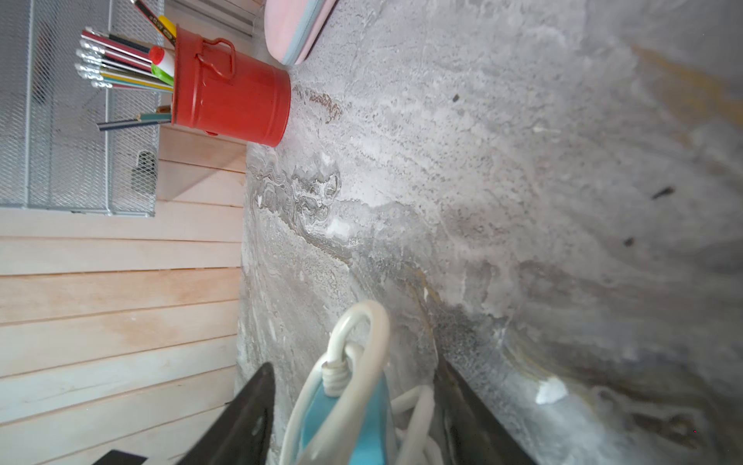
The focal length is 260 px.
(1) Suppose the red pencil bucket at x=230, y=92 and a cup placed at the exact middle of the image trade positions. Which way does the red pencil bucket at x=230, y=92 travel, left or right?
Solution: right
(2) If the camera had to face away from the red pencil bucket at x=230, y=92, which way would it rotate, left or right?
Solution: right
